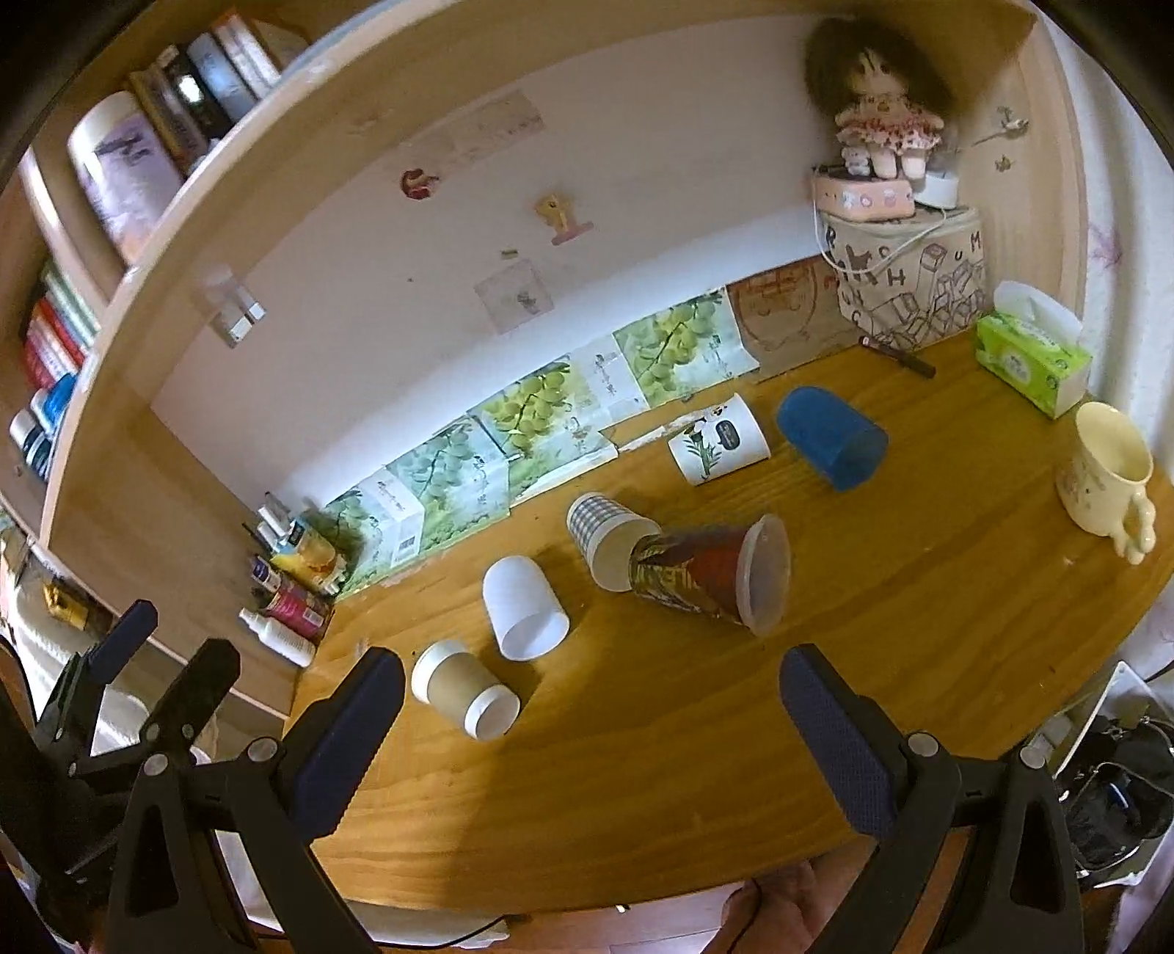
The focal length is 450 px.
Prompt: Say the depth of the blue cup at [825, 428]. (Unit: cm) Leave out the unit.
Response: 35.7

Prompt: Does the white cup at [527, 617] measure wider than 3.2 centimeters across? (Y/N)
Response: Y

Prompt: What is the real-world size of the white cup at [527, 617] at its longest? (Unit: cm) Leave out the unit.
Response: 9.6

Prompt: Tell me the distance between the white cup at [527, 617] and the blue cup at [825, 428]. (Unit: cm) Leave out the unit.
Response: 30.7

